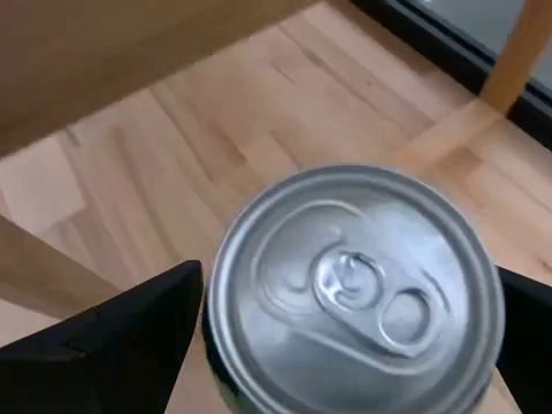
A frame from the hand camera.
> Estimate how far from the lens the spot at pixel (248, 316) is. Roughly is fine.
Depth: 0.07 m.
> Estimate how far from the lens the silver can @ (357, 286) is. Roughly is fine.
Depth: 0.07 m.
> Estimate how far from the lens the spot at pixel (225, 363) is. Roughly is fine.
Depth: 0.06 m.
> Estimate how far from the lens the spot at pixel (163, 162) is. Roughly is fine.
Depth: 0.24 m.
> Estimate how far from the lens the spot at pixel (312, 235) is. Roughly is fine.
Depth: 0.07 m.
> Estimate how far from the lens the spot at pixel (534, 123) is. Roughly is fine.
Depth: 0.22 m.
